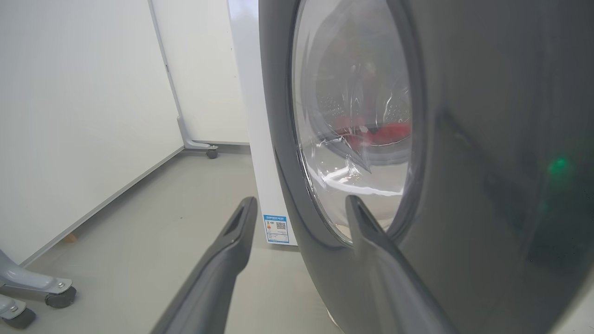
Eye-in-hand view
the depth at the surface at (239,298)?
around 50 cm

